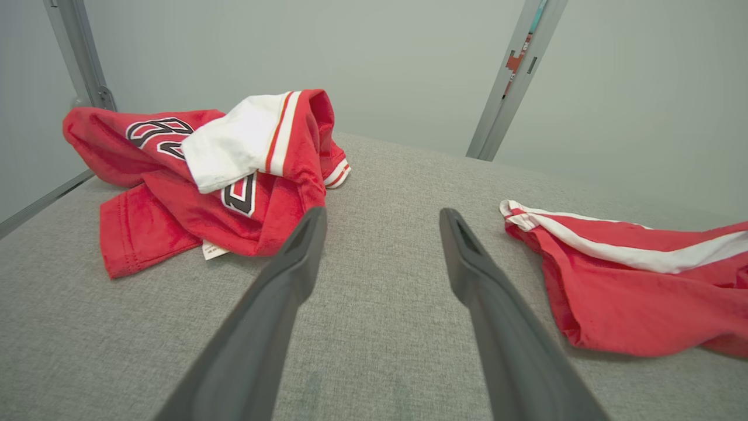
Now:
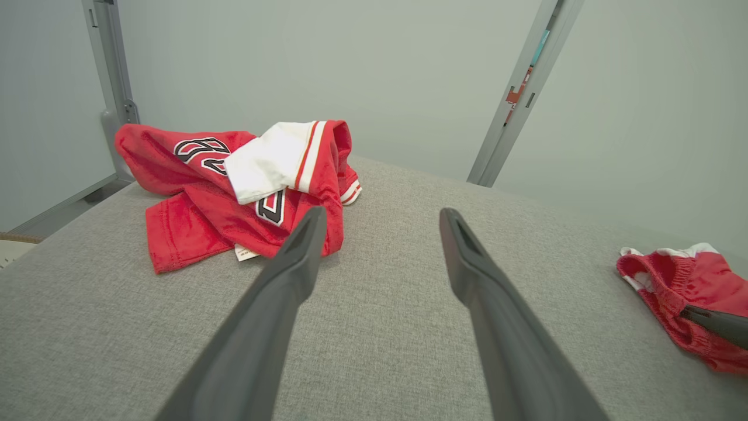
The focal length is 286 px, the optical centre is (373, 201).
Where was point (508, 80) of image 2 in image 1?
[507, 44]
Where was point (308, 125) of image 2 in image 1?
[281, 97]
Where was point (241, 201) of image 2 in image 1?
[202, 189]
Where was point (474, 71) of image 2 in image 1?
[471, 34]
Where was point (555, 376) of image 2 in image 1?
on the gripper
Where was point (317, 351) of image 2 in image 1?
[299, 363]
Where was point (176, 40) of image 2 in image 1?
[145, 17]
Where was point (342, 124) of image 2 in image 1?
[321, 93]
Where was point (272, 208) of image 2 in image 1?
[241, 196]
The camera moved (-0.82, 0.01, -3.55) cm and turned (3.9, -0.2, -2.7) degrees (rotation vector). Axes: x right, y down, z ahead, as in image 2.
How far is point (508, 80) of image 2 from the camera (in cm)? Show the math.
Same point in image 1: (507, 44)
Lens distortion: small
With the camera's turn undone = (507, 44) rotated by (-3.9, 0.2, 2.7) degrees = (510, 74)
Shift in y = 74 − 80 = -6 px, too small to triangulate
Estimated depth ≈ 65.1 cm
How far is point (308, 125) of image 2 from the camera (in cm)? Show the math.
Same point in image 1: (281, 97)
Lens distortion: small
With the camera's turn undone = (281, 97) rotated by (-3.9, 0.2, 2.7) degrees = (289, 115)
Shift in x = 289 − 308 = -19 px
Pixels from centre = 289 − 373 = -84 px
Depth = (focal length × move right − pixels from centre × move ahead) ÷ shift = (286 × (-0.82) − (-84) × (-3.55)) ÷ (-19) = (-234.52 − 298.2) ÷ (-19) = -532.72 ÷ (-19) = 28.0 cm
